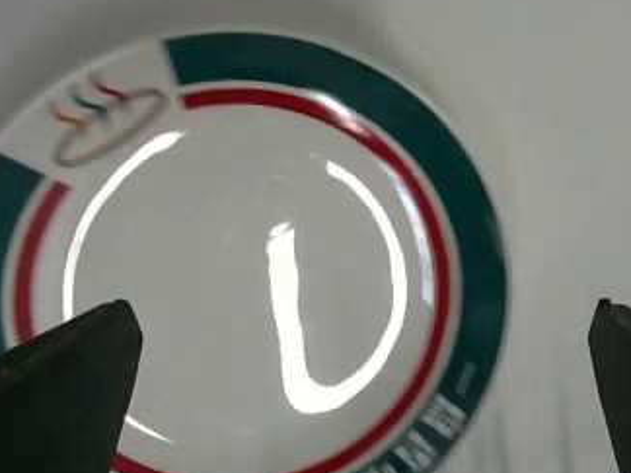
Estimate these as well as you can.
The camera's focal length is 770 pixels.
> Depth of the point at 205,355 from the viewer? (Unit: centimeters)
Around 29.7cm.
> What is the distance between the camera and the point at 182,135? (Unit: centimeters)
Around 27.5cm.
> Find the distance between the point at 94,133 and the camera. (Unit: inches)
Around 10.6in.
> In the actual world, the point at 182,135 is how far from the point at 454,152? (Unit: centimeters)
Around 9.9cm.
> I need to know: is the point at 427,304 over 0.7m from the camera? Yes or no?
No.
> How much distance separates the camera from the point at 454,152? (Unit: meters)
Around 0.280m.
